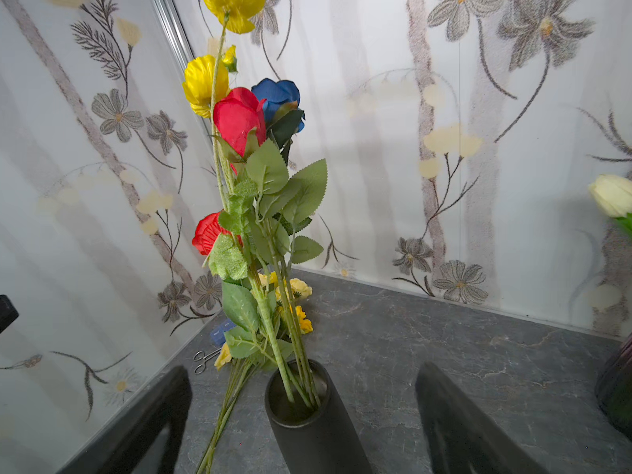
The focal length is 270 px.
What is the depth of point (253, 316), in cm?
30.4
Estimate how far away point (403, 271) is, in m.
0.634
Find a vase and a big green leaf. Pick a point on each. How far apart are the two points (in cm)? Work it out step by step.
Vase: pixel (317, 438), depth ≈ 25.5 cm
Big green leaf: pixel (265, 168), depth ≈ 21.5 cm
Offset in the image plane ≈ 23.6 cm
Depth offset = 25.5 - 21.5 = 4.0 cm
Straight-line distance = sqrt(offset in the image plane^2 + depth offset^2) = sqrt(23.6^2 + 4.0^2) = 23.9 cm
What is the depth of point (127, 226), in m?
0.624
